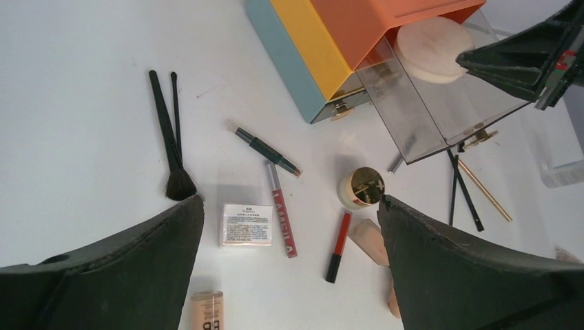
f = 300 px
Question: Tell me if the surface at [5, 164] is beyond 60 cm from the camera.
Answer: no

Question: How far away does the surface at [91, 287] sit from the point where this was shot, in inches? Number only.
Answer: 2.6

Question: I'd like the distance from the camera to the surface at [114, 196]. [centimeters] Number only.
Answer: 35.9

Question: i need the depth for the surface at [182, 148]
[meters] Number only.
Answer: 0.401

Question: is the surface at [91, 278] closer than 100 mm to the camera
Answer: yes

